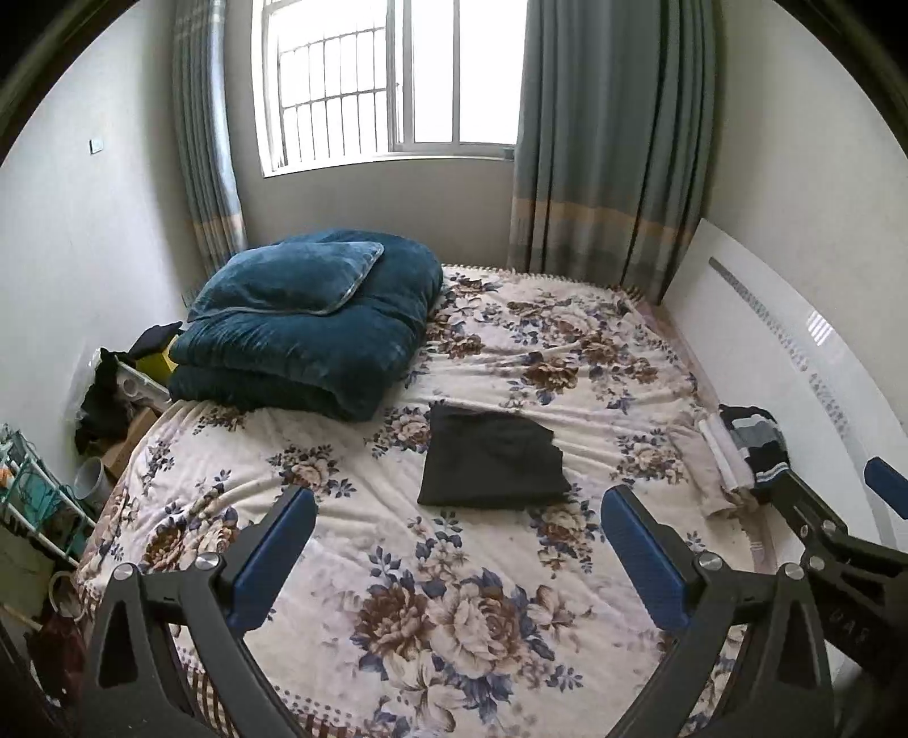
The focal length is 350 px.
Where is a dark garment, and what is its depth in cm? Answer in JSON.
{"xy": [483, 460], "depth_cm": 77.6}
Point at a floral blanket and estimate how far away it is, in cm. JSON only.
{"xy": [411, 619], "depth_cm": 53.3}
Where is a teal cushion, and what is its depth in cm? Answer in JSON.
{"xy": [294, 275], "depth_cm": 94.6}
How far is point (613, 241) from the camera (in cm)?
143.6
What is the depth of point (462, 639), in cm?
50.8
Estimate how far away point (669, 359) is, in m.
1.074
